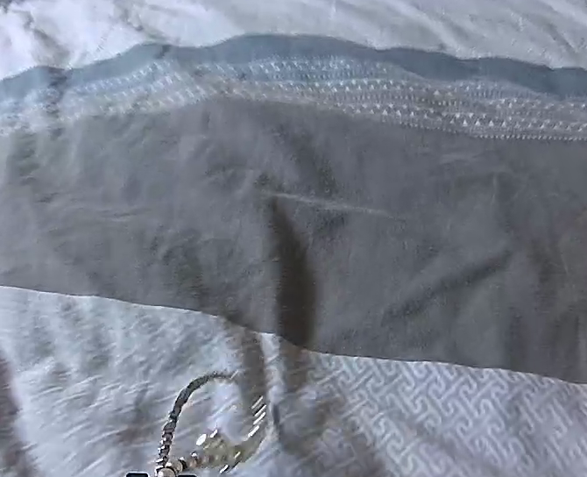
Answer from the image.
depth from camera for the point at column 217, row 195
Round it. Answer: 10 inches
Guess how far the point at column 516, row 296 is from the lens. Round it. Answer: 8 inches
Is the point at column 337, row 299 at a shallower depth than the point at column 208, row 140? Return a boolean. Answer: true
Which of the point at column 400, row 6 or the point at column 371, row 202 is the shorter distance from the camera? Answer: the point at column 371, row 202
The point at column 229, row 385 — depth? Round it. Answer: 7 inches
